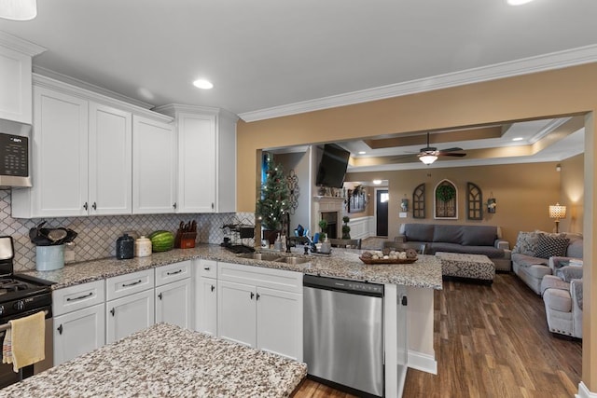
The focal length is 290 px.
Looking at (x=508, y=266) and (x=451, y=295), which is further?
(x=508, y=266)

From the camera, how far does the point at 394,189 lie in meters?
8.24

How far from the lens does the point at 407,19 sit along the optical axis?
5.82 ft

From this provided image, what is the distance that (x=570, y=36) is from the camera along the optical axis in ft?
6.34

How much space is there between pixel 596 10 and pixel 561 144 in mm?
4381

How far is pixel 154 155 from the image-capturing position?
10.1ft

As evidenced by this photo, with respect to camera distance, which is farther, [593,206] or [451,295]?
[451,295]

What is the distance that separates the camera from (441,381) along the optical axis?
8.15ft

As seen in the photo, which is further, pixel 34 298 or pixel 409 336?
pixel 409 336

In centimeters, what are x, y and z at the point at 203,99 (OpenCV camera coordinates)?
(-102, -108, 312)

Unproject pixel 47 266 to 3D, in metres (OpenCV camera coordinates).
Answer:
(-2.07, 0.55, 2.37)

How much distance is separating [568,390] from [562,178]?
5.73 metres

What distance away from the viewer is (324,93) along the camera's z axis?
9.60 feet

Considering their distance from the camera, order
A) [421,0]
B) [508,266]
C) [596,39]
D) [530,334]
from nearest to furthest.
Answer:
[421,0], [596,39], [530,334], [508,266]

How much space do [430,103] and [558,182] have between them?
6028mm

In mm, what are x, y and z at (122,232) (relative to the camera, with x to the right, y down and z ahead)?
(-1892, 361, 3105)

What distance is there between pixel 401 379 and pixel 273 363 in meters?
1.84

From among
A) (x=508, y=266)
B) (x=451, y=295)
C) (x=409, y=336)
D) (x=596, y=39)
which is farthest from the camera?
(x=508, y=266)

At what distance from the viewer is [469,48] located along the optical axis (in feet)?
6.87

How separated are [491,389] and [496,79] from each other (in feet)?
8.38

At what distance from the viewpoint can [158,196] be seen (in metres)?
3.11

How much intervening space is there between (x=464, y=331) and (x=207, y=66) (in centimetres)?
396

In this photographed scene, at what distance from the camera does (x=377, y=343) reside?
215 centimetres
